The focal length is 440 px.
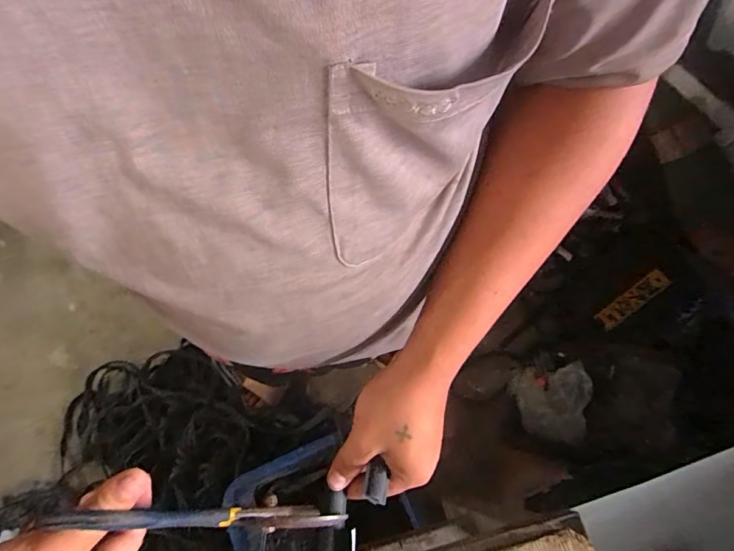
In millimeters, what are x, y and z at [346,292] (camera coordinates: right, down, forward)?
(-13, 10, 257)

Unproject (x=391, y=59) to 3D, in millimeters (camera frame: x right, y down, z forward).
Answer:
(8, -73, 147)

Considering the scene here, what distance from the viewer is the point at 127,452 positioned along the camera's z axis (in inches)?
44.15

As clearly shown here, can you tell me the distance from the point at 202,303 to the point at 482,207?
7.61 inches

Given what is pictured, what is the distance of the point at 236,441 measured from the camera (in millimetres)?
1059

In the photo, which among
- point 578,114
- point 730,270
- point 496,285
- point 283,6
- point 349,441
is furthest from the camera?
point 730,270

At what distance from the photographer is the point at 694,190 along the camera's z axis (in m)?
1.071

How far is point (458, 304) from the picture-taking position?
0.982ft

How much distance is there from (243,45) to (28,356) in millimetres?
1540

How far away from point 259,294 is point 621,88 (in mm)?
234

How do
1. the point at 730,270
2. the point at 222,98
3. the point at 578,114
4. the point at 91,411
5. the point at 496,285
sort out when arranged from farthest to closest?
the point at 91,411, the point at 730,270, the point at 496,285, the point at 578,114, the point at 222,98

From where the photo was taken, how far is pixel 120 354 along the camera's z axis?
1.340m

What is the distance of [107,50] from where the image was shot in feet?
0.443

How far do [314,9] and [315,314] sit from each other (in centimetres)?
16.8

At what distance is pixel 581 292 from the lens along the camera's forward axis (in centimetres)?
128.6

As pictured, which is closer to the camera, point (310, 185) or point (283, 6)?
point (283, 6)

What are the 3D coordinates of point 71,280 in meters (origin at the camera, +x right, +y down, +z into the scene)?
(-0.948, 0.015, 1.381)

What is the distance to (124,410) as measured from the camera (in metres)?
1.167

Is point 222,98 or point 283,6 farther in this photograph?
point 222,98

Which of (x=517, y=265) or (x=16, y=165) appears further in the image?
(x=517, y=265)

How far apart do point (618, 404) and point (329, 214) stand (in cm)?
115.9

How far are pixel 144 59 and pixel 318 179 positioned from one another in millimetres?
76

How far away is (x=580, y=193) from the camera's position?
0.277 metres
